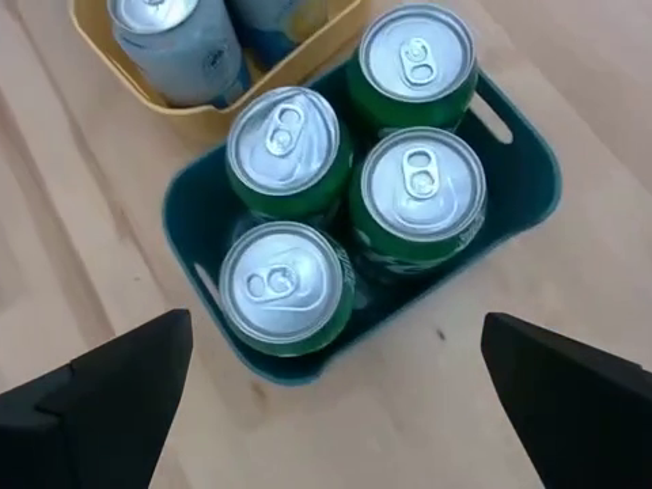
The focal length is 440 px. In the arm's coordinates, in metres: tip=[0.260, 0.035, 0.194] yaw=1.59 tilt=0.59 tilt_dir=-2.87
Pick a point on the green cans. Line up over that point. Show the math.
Green cans: pixel (336, 323)
Going straight down, the gripper lands at: (360, 333)
Offset right in the picture ≈ -0.007 m
Offset up in the picture ≈ 0.002 m
Picture right, in the arm's axes = (cos(yaw), sin(yaw)) = (cos(1.59), sin(1.59)) = (-0.019, 1.000)
Picture up, in the arm's axes = (-sin(yaw), cos(yaw)) = (-1.000, -0.019)
Move = offset right × picture right + offset up × picture up = -0.007 × (-0.019, 1.000) + 0.002 × (-1.000, -0.019) = (-0.002, -0.007) m
Goal = tip + move = (0.260, 0.035) + (-0.002, -0.007) = (0.258, 0.028) m
Distance to move = √((-0.002)² + (-0.007)²) = 0.007 m
Already lined up (within 0.02 m)? 0.007 < 0.02, so yes
